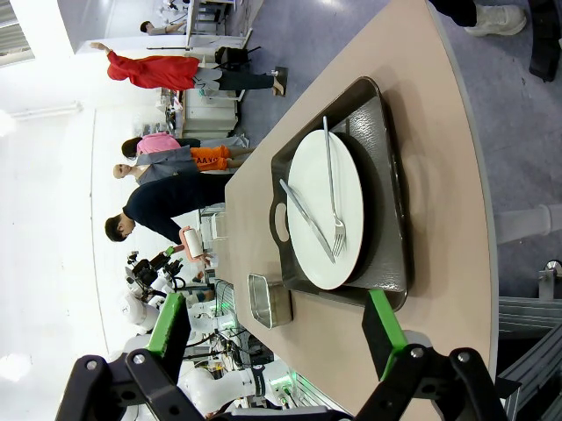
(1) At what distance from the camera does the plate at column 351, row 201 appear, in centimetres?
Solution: ~42.8 cm
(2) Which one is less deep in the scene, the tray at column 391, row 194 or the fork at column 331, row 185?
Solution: the tray
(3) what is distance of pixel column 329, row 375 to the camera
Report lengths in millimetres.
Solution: ~554 mm
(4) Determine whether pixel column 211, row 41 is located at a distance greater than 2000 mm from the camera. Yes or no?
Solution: yes
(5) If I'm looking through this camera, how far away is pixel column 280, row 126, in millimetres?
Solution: ~716 mm
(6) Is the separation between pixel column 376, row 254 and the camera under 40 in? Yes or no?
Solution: yes
